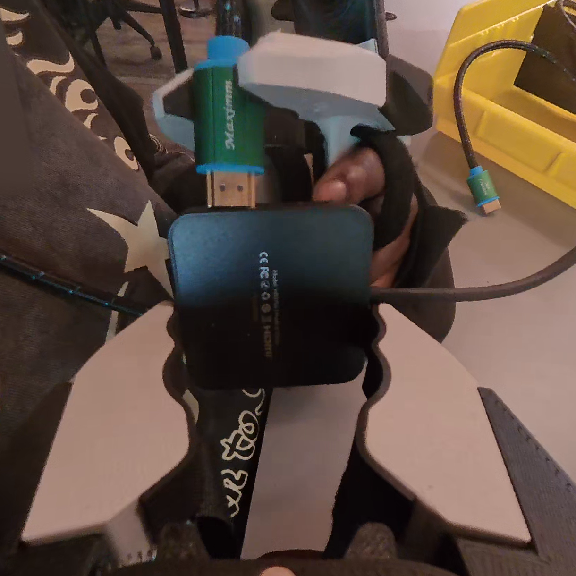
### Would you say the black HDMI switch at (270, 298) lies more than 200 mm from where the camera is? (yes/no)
no

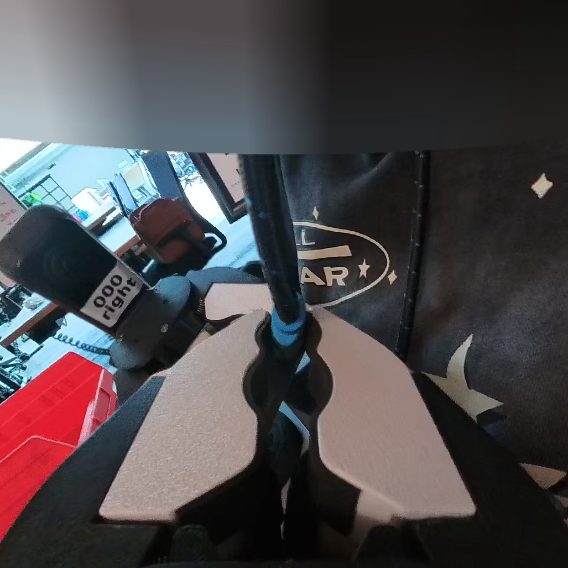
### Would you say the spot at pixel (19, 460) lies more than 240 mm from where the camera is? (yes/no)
yes

